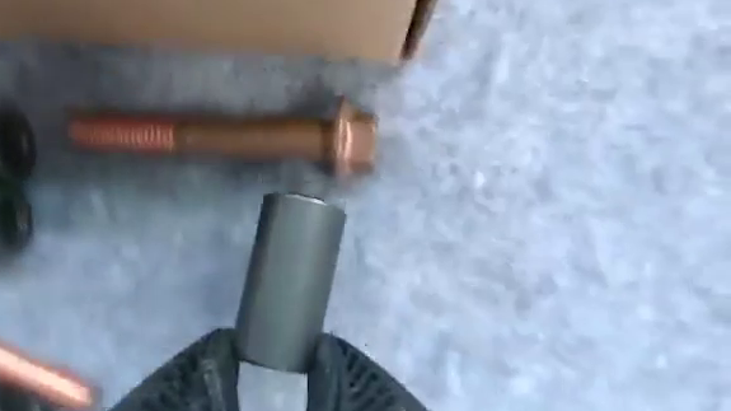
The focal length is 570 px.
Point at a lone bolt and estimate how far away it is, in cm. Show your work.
Pixel: (216, 136)
Opposite edges: (98, 112), (375, 141)
Span in pixels = sqrt((375 - 98)^2 + (141 - 112)^2) = 279 px
True span: about 7.1 cm
Distance = focal length * true span / span in pixels = 570 * 7.1 / 279 = 14.5 cm
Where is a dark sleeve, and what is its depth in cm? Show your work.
Pixel: (289, 276)
Opposite edges: (269, 368), (307, 198)
Span in pixels = sqrt((307 - 269)^2 + (368 - 198)^2) = 174 px
True span: about 3.5 cm
Distance = focal length * true span / span in pixels = 570 * 3.5 / 174 = 11.5 cm
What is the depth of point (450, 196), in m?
0.14
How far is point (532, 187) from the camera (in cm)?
14.0
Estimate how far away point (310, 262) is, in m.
0.12
